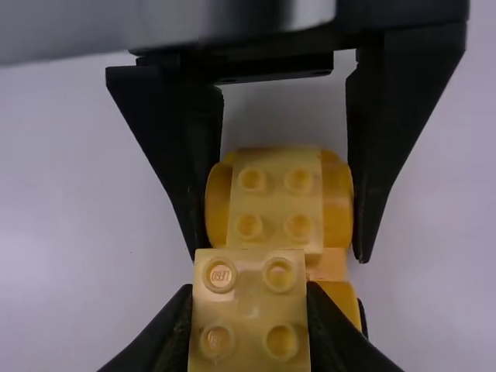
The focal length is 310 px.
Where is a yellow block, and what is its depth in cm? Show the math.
Location: (249, 322)
Edges: (193, 310), (305, 310)
Size in the image = 305 - 193 = 112 px
Actual size ≈ 3.0 cm
Depth = focal length × actual size / size in the image = 310 × 3.0 / 112 = 8.3 cm
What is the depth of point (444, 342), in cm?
11.8
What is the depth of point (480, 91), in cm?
15.8
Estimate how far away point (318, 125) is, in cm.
15.8
